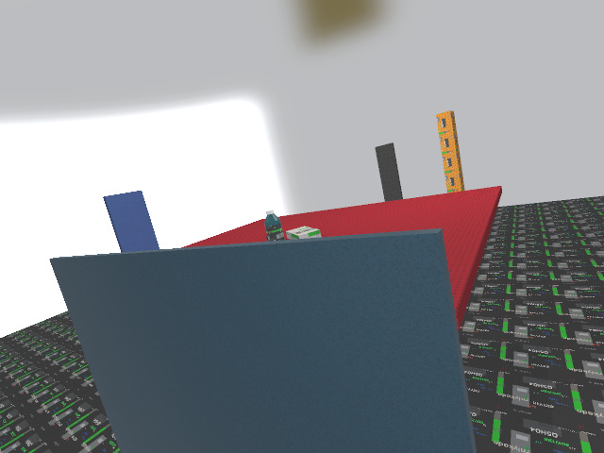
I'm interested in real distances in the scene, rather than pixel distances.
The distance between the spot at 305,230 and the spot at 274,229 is 116 millimetres.
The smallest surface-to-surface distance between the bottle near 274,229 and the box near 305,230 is 25 millimetres.
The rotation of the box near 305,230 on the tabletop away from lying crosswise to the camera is 70°.
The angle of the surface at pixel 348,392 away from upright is 0°.
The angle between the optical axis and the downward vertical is 81°.
